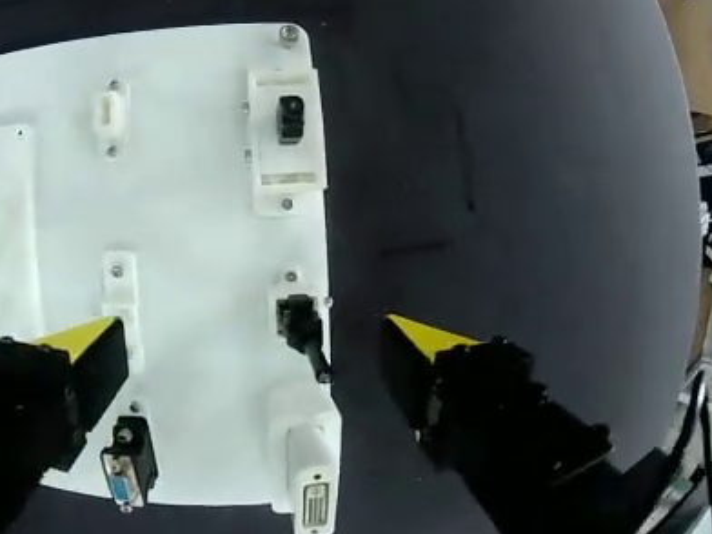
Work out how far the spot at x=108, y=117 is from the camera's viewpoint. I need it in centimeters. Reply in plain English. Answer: The distance between the lens and the spot at x=108, y=117 is 13.0 centimeters.
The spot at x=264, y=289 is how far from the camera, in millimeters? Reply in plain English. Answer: Looking through the camera, the spot at x=264, y=289 is about 169 millimeters away.
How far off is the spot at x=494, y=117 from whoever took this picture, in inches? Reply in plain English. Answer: Relative to the camera, the spot at x=494, y=117 sits at a depth of 8.1 inches.
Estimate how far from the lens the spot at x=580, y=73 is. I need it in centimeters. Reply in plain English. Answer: The distance from the camera to the spot at x=580, y=73 is 22.7 centimeters.
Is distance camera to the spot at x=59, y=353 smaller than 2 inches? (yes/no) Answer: no
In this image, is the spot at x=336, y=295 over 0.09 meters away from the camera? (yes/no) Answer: yes
